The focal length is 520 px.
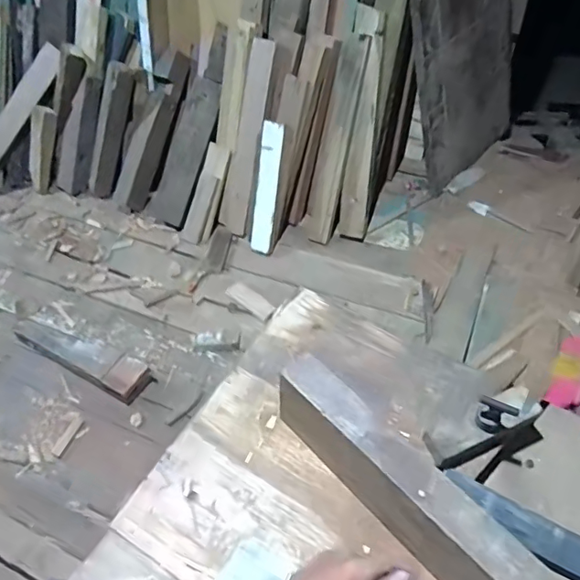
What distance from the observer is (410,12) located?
171.3 cm

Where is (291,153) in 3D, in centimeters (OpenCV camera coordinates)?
(0.5, -50.2, 188.3)

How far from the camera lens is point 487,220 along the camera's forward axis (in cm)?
198.4

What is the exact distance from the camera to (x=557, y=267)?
173.9 cm

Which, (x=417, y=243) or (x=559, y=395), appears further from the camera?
(x=417, y=243)

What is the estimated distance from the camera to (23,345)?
5.769 ft

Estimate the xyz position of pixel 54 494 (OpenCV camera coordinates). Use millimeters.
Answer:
(-679, 588, 1508)

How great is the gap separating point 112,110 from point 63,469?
1.350 m

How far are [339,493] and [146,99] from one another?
190.2 centimetres

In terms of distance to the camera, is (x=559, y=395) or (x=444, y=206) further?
(x=444, y=206)

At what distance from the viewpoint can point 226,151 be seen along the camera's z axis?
1.987m

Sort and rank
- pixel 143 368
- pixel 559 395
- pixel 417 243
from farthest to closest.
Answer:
pixel 417 243 → pixel 143 368 → pixel 559 395

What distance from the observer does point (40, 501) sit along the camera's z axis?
1483mm

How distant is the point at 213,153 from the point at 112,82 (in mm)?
482

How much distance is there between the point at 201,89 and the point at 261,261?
686 mm

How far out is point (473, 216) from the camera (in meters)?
2.014

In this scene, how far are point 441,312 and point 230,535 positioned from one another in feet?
4.472

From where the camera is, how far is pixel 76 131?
2.154m

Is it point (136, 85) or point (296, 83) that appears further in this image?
point (136, 85)

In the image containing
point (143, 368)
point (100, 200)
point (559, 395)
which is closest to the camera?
point (559, 395)

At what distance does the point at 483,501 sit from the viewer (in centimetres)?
56.2

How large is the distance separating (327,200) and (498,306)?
74.5 centimetres

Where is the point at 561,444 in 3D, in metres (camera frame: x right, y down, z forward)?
(0.328, 0.186, 0.627)
